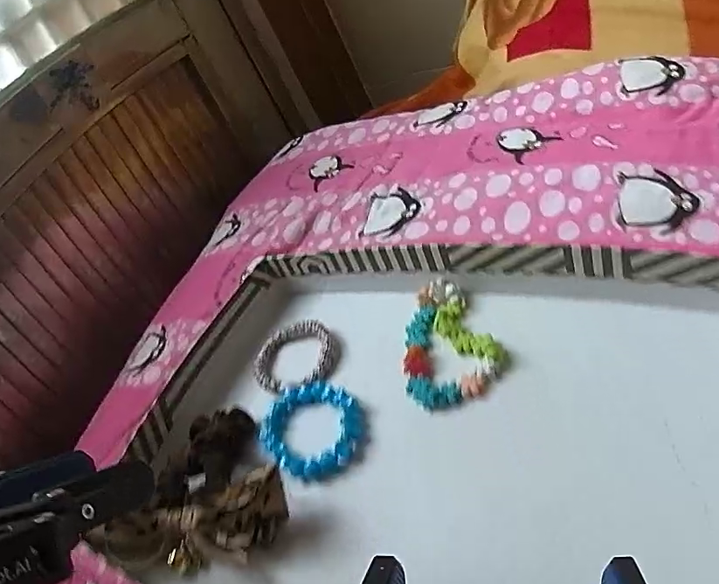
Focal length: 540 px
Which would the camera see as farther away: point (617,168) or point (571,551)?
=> Point (617,168).
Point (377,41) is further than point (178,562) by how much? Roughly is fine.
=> ~543 millimeters.
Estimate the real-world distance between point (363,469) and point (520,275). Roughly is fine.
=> ~132 millimeters.
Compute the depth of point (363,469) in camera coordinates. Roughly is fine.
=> ~251 millimeters.
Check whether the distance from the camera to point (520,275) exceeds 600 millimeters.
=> No.
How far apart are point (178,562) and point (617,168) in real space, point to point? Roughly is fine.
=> ~350 millimeters.
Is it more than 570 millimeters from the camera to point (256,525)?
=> No.
